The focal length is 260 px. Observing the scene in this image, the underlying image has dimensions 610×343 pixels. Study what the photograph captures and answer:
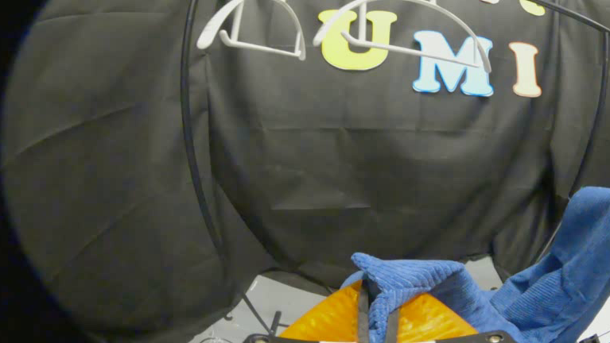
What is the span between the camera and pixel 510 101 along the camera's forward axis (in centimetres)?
78.2

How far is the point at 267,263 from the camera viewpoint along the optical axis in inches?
48.34

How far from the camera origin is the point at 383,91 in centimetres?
89.9

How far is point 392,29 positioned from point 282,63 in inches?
18.91

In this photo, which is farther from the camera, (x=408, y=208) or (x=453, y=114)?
(x=408, y=208)

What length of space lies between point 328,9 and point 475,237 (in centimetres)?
146.3

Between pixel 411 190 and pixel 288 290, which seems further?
pixel 288 290

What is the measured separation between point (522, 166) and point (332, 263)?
1.087 metres

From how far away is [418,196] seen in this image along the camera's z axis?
3.155 ft

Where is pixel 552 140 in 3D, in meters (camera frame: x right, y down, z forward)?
(1.146, -0.145, 0.763)

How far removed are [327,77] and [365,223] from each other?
69.7 cm

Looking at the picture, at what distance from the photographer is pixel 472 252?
1116 mm

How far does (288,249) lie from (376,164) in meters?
0.617

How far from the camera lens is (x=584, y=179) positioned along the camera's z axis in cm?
56.5

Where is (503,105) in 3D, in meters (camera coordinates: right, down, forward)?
(0.826, -0.312, 0.796)

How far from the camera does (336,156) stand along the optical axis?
98.7 cm

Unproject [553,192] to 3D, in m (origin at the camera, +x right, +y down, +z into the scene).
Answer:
(1.180, 0.161, 0.787)

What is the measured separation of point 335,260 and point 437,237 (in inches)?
19.68

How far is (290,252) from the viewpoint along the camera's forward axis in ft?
3.819

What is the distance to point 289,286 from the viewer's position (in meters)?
1.168
